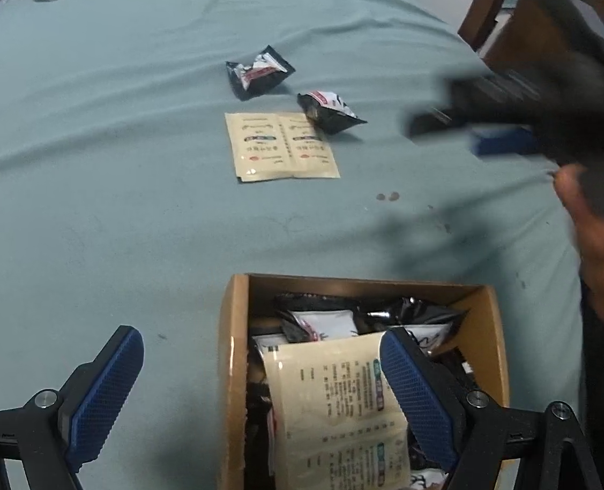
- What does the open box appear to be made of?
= Brown cardboard
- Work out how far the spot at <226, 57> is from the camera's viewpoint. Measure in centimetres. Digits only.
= 32.3
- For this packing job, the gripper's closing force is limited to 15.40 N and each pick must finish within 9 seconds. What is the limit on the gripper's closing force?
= The gripper's closing force is limited to 15.40 N.
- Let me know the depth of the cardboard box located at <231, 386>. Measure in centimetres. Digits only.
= 13.2
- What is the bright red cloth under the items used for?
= The cloth under the items is blue-green rather than bright red, and it seems to be there as a covering for the surface.
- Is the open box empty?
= No, there are packets inside the box.
